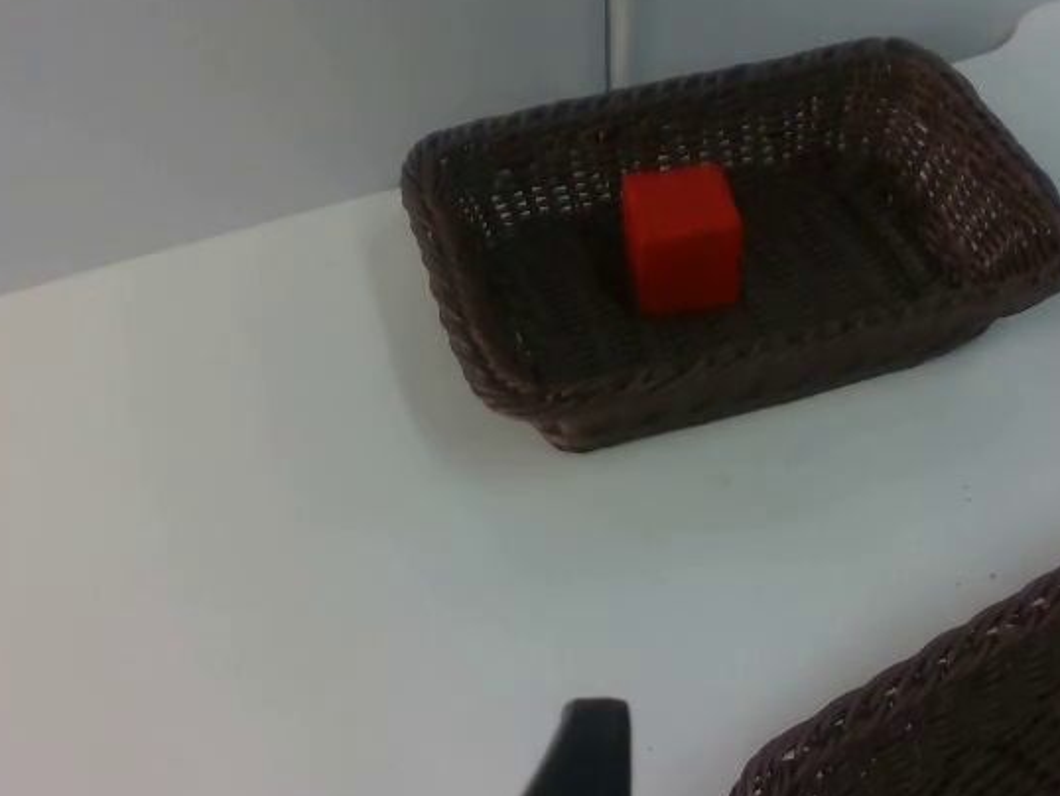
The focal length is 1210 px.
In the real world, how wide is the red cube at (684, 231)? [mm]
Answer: 54 mm
